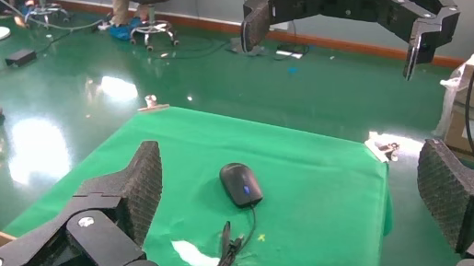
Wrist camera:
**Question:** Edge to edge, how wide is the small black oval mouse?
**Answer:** 5.8 centimeters

